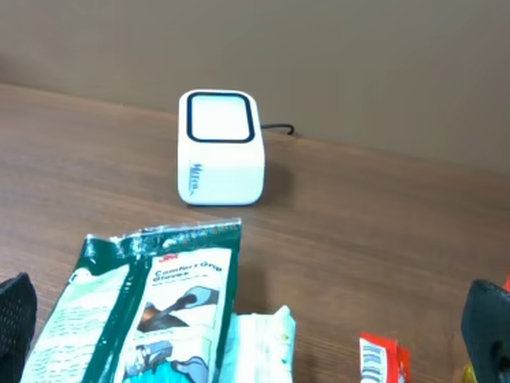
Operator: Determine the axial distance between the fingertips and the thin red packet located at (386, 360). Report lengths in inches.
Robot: Approximately 4.3 inches
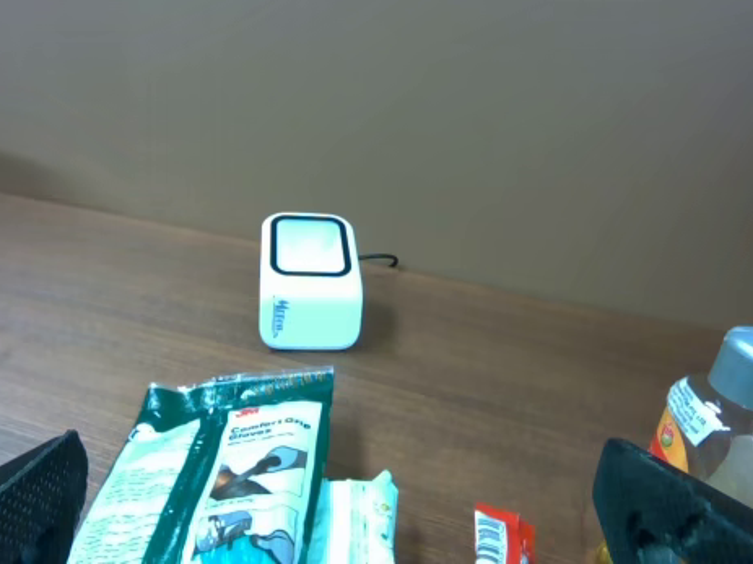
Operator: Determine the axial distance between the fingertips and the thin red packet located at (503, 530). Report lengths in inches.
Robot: Approximately 4.4 inches
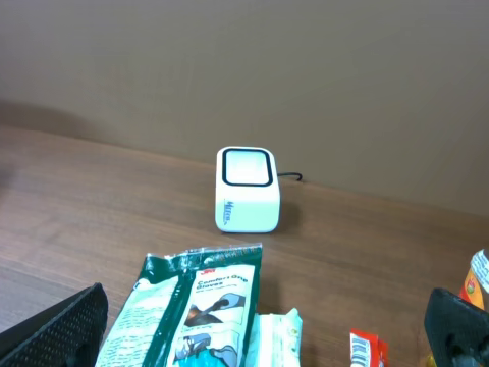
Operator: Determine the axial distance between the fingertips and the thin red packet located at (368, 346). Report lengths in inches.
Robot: Approximately 4.4 inches
